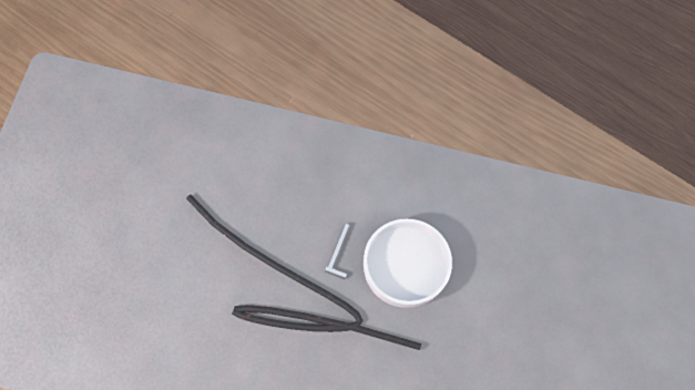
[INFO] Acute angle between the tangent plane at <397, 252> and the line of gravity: 90 deg
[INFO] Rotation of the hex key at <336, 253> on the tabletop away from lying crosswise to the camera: 69 deg
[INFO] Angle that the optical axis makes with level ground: 70 deg
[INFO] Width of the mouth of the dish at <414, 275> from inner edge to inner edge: 7 centimeters
